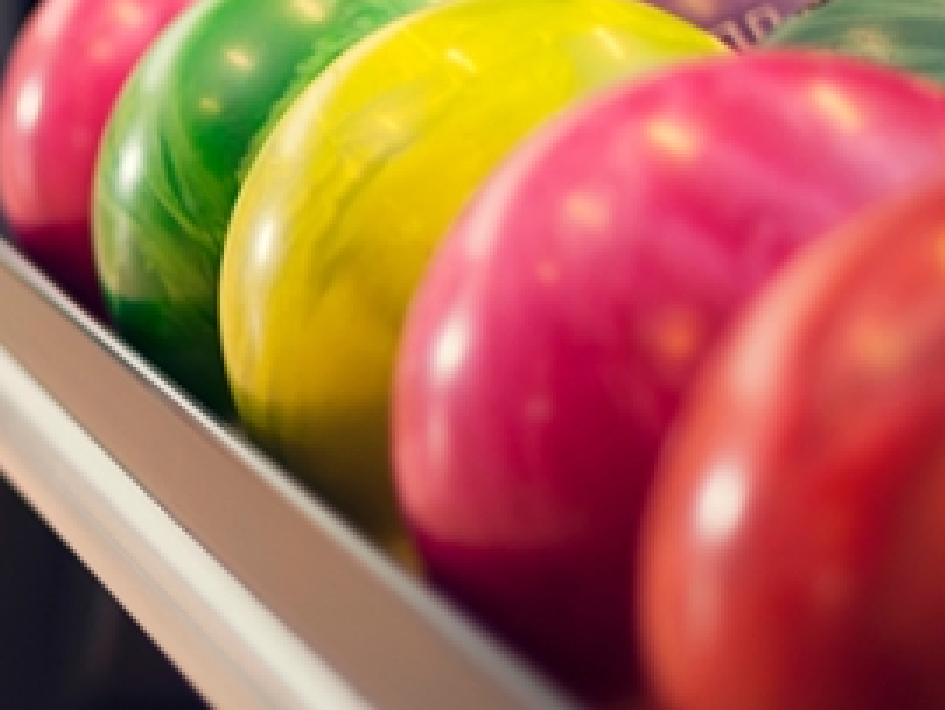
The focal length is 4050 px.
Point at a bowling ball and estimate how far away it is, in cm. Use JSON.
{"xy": [624, 320], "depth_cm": 131.8}
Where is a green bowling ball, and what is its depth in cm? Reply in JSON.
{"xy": [229, 124], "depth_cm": 166.6}
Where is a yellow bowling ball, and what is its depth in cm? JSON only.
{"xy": [397, 208], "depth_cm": 148.8}
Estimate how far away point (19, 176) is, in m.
1.91
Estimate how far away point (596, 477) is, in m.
1.32
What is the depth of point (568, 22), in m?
1.53
